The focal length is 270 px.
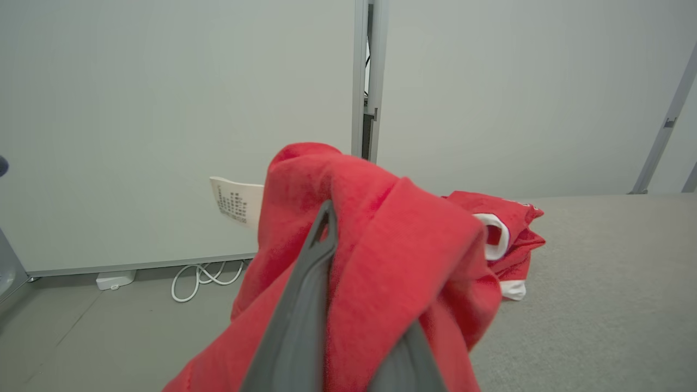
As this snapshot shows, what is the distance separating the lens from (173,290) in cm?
78.5

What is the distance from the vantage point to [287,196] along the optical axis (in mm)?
114

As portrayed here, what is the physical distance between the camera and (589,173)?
0.902 metres

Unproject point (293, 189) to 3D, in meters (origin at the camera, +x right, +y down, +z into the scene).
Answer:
(-0.022, -0.002, 0.111)

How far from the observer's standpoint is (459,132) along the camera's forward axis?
765mm

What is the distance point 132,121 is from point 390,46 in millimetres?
637

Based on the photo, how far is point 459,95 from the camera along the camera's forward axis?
0.717 m

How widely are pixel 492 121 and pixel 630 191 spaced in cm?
73.2

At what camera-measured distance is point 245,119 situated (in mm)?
658

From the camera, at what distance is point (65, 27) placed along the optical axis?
0.515 metres

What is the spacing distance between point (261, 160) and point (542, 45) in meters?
0.808

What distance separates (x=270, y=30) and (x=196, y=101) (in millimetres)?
236

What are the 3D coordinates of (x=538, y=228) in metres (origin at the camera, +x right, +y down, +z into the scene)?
(0.312, 0.054, 0.423)

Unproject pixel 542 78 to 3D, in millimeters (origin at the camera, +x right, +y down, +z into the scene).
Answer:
(552, -326, 726)

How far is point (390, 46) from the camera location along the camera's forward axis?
0.642 meters

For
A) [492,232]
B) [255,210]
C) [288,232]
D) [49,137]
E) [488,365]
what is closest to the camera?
[288,232]

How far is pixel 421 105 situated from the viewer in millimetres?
717

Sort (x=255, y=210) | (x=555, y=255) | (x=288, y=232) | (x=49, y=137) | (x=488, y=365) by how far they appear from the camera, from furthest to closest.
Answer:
(x=49, y=137) → (x=555, y=255) → (x=488, y=365) → (x=255, y=210) → (x=288, y=232)

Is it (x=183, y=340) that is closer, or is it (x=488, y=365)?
(x=488, y=365)

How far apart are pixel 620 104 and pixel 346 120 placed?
34.53 inches

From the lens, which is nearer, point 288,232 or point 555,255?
point 288,232

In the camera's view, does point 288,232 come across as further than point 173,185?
No

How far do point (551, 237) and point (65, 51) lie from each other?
98.7cm
